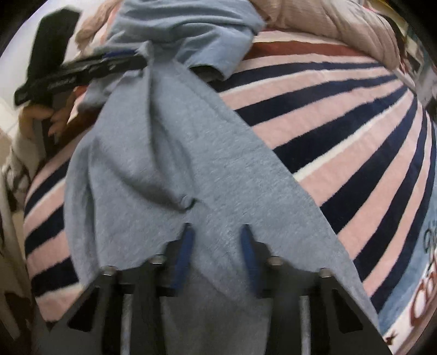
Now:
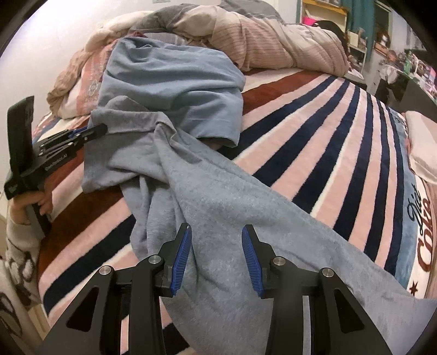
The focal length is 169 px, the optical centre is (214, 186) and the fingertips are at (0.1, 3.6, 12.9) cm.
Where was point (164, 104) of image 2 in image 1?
[161, 35]
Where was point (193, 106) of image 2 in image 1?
[189, 37]
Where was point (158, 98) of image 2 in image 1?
[155, 30]
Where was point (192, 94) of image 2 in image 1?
[189, 25]
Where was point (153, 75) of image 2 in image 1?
[157, 11]
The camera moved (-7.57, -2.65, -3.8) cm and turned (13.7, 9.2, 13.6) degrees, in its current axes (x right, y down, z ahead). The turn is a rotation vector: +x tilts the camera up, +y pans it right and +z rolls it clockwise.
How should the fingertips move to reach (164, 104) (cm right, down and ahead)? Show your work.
Same point in image 1: (161, 35)
Lens distortion: too large to triangulate
Depth ~ 23.0 cm
Right of the camera ~ -7.7 cm
Down from the camera ~ -12.6 cm
Offset = (right, down, depth) - fingertips = (-7.7, -12.6, 23.0) - (0.1, 3.6, 12.9) = (-7.8, -16.2, 10.1) cm
Between the fingers? no
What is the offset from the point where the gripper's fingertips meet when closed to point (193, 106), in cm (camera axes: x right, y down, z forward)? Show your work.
Same point in image 1: (189, 37)
Lens distortion: too large to triangulate
Depth ~ 23.4 cm
Right of the camera ~ -3.1 cm
Down from the camera ~ -12.1 cm
Offset = (right, down, depth) - fingertips = (-3.1, -12.1, 23.4) - (0.1, 3.6, 12.9) = (-3.2, -15.7, 10.5) cm
Between the fingers? no
